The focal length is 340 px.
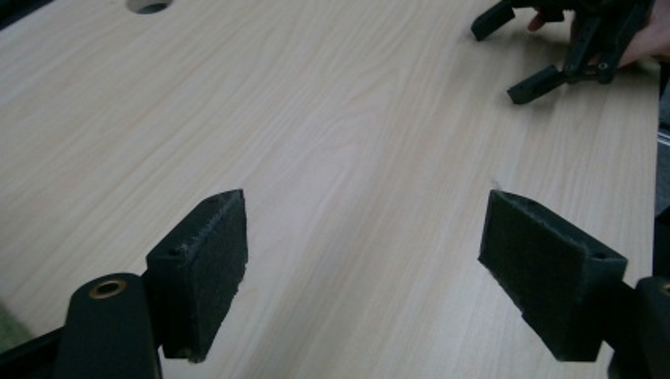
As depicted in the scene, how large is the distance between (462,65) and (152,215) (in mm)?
310

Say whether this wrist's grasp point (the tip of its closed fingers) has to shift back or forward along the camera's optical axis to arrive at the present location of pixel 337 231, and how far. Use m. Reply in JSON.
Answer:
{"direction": "forward", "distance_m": 0.131}

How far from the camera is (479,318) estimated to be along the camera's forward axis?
0.720ft

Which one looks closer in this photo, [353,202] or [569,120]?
[353,202]

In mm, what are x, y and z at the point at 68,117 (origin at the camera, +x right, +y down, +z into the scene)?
(-224, -61, 286)

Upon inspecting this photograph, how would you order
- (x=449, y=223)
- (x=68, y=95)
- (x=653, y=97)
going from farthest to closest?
(x=653, y=97) → (x=68, y=95) → (x=449, y=223)

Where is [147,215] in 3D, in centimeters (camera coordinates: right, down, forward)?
(-13.4, 1.8, 24.4)

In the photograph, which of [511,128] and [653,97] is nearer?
[511,128]

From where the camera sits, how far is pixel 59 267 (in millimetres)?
223

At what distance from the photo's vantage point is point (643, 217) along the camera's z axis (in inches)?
10.36

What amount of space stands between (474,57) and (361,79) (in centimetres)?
12.5

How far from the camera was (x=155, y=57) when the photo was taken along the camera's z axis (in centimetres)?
32.8

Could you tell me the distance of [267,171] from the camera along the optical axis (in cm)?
26.7

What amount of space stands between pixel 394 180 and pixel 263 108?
131 millimetres

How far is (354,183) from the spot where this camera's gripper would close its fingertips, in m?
0.152

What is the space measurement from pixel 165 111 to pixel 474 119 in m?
0.271

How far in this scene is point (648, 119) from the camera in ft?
1.036

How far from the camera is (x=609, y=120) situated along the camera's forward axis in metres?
0.312

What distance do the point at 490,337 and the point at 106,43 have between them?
419 millimetres

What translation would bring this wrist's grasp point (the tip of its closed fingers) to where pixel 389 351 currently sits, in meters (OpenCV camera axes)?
(0.023, 0.091, 0.094)

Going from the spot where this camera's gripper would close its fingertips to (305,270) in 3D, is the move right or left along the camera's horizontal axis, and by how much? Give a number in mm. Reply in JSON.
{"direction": "left", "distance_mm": 29}

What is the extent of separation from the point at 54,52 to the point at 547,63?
1.593ft

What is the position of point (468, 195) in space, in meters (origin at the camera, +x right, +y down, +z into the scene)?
(0.103, 0.004, 0.265)

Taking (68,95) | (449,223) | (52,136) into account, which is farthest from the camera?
(68,95)

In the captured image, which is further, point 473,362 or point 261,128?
point 261,128

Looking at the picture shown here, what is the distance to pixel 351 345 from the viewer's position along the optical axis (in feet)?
0.683

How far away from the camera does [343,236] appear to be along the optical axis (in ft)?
0.798
